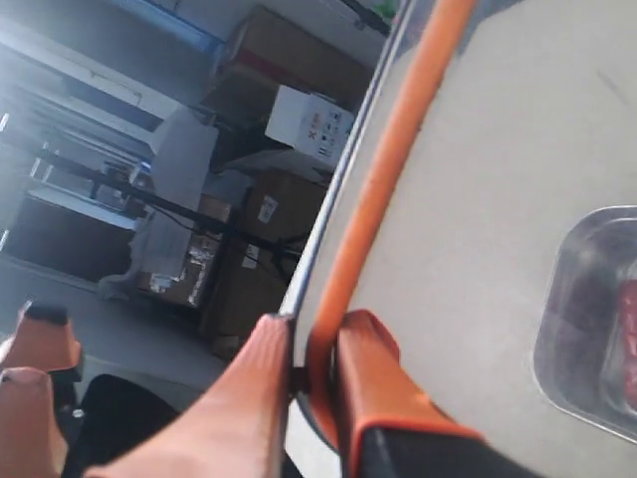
Query: Compare the depth of pixel (131, 157) and pixel (548, 372); which is closer to the camera?
Result: pixel (548, 372)
Query: Straight-line distance, pixel (548, 372) to the lunch box at pixel (587, 290) (metres)?
Result: 0.07
Query: pixel (196, 19) vs the lunch box at pixel (587, 290), which is further away
Result: pixel (196, 19)
Query: What's the z-distance of pixel (243, 36) from the camera (metres)?
Result: 1.95
Query: Find the real distance, not the image one, between pixel (243, 36) and pixel (131, 157). Report lengths in metres.
Result: 2.44
Query: the depth at pixel (178, 334) (metres)?
Result: 2.20
